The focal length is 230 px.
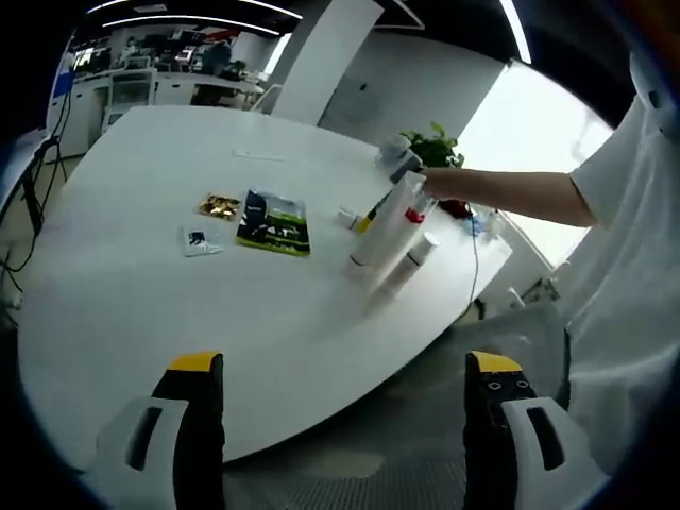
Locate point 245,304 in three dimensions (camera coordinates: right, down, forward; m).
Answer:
(-0.115, 0.057, 0.239)

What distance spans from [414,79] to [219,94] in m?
2.813

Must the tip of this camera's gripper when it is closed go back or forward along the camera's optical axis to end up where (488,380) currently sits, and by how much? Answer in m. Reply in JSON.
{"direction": "back", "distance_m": 0.052}

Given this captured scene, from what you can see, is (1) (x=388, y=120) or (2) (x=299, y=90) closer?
(2) (x=299, y=90)

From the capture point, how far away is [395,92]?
2.448 meters

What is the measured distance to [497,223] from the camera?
131.6 cm

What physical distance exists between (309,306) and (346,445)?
7.03 inches

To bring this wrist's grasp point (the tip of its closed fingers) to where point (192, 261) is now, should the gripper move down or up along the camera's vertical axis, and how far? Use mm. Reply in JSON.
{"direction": "up", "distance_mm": 42}

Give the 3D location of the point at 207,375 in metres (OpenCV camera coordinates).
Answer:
(-0.056, 0.049, 0.069)

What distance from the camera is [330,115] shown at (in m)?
3.232

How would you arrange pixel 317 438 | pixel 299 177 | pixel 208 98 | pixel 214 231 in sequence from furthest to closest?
pixel 208 98
pixel 299 177
pixel 214 231
pixel 317 438

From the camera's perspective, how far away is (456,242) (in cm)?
76.4

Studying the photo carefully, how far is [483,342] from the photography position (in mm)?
278

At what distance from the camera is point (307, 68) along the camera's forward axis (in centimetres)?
203.6

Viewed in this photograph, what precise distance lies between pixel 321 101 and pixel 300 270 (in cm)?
307.9

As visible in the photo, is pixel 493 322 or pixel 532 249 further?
pixel 532 249

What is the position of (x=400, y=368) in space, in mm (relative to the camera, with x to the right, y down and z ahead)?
(74, 152, 269)

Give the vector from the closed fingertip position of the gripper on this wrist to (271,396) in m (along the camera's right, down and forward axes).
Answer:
(-0.068, 0.087, 0.054)

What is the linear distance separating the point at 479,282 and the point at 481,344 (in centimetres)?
40.2

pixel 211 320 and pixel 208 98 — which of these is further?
pixel 208 98

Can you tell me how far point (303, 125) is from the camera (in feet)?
3.454

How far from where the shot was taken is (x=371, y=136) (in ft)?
9.447

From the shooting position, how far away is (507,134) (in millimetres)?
1710

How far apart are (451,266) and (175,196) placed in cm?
66.7

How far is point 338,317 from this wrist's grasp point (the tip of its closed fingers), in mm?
169

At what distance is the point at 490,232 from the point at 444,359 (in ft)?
4.257

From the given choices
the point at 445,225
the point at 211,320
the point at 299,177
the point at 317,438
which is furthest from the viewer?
the point at 445,225
